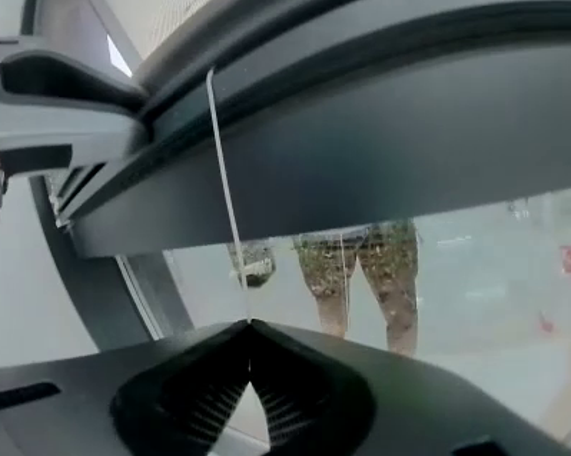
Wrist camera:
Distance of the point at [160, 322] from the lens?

0.427 m

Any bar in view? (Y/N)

Y

